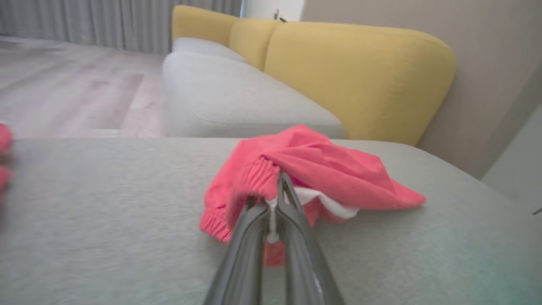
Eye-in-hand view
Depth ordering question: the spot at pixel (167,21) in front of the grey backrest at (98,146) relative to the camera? I can't find the grey backrest in this picture.
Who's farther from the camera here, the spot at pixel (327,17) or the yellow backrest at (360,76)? The spot at pixel (327,17).
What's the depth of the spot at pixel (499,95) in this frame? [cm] Roughly 63.0 cm.
